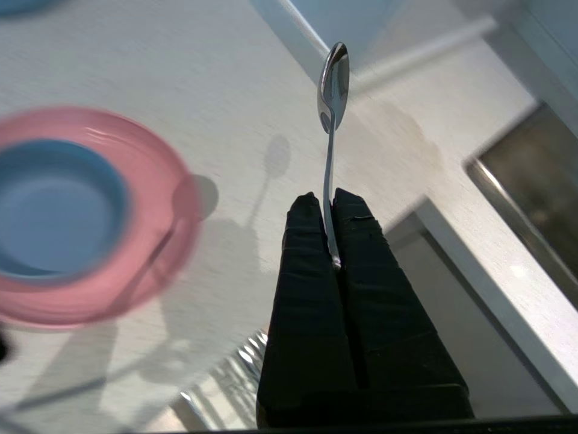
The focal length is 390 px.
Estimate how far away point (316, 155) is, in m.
0.470
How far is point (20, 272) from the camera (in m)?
0.301
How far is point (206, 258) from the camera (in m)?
0.371
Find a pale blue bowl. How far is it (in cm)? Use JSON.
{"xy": [41, 205], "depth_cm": 32.8}
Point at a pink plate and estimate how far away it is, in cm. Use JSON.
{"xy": [65, 304], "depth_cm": 31.0}
